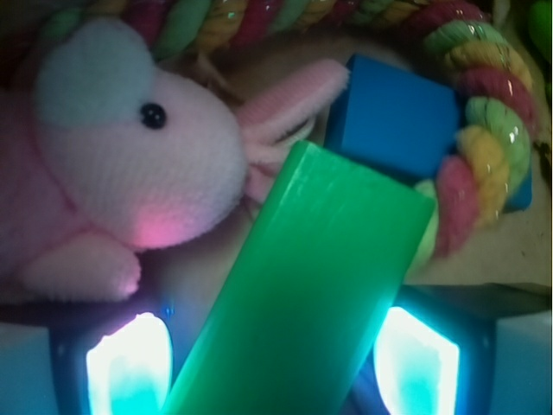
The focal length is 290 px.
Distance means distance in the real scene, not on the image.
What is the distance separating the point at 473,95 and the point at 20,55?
0.11 metres

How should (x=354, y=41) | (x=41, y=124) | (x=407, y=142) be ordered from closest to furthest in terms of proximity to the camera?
(x=41, y=124) < (x=407, y=142) < (x=354, y=41)

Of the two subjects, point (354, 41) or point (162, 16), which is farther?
point (354, 41)

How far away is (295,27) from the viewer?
3.17 inches

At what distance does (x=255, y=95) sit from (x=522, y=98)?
71mm

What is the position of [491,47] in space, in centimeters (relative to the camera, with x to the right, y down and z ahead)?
(6.0, -4.3, 6.8)

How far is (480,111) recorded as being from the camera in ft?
0.22

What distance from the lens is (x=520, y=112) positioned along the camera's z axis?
0.206 ft

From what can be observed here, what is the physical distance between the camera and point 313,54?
9.3cm

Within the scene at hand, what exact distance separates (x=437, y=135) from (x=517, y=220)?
0.179 feet

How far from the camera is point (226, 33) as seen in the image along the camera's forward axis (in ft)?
0.23

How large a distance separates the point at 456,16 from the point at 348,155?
0.175 ft

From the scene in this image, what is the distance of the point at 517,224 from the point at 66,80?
0.14 metres

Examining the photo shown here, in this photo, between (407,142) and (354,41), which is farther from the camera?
(354,41)

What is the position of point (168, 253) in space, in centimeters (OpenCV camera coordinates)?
(-2.8, 1.3, 8.5)

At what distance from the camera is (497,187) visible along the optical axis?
62 mm

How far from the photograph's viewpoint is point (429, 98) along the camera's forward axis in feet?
0.26

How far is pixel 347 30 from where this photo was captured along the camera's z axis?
0.315 ft

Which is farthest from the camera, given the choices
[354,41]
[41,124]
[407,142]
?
[354,41]

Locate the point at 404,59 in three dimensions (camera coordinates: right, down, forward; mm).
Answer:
(50, -54, 97)

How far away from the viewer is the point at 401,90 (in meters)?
0.08

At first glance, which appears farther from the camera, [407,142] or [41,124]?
[407,142]

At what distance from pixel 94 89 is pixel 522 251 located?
13.8 centimetres
